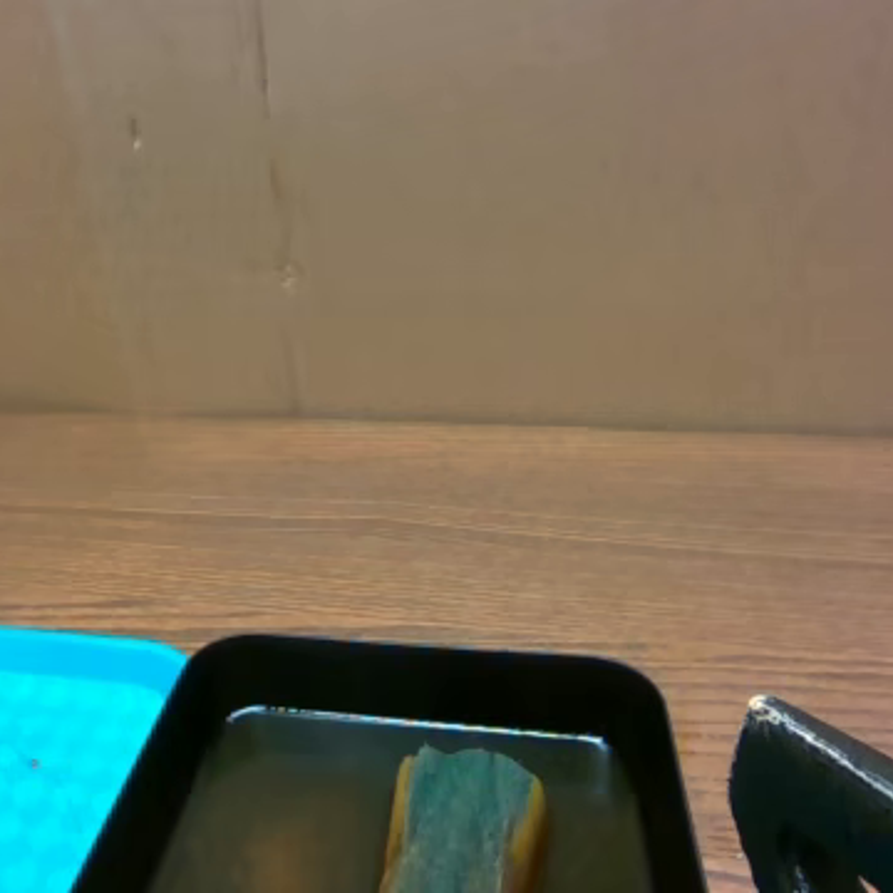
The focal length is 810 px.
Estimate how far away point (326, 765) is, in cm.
32.3
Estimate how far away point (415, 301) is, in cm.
60.2
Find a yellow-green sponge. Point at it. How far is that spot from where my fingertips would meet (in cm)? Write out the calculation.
Where the fingertips would meet: pixel (340, 739), depth: about 9.5 cm
Yellow-green sponge: pixel (467, 807), depth: about 26.4 cm
Ahead = object depth - fingertip depth = 26.4 - 9.5 = 16.9 cm
Right of the fingertips: about 4.1 cm
Down from the fingertips: about 8.5 cm
Distance = sqrt(ahead^2 + right^2 + down^2) = sqrt(16.9^2 + 4.1^2 + 8.5^2) = 19.4 cm
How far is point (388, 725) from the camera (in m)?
0.340
